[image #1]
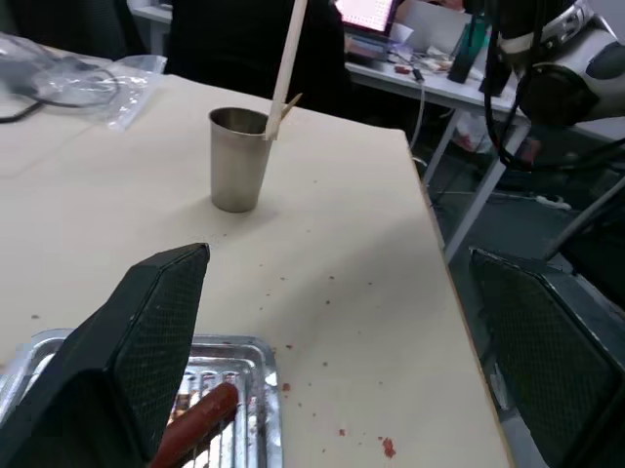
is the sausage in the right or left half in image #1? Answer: left
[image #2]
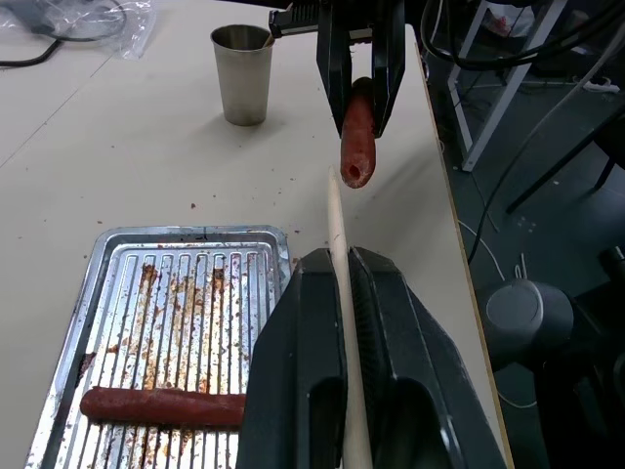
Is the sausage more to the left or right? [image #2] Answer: left
